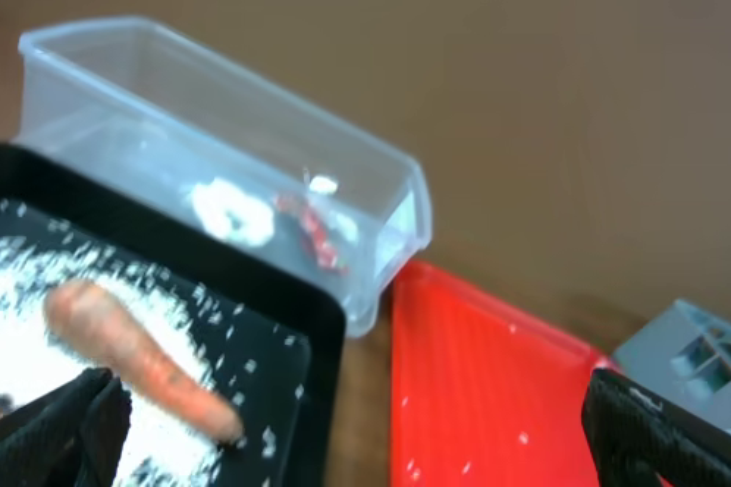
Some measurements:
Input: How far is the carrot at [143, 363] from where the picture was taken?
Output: 24.8 centimetres
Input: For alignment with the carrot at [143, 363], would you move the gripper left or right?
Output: left
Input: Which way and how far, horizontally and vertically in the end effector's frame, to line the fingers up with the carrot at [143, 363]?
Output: left: 11.1 centimetres / down: 10.2 centimetres
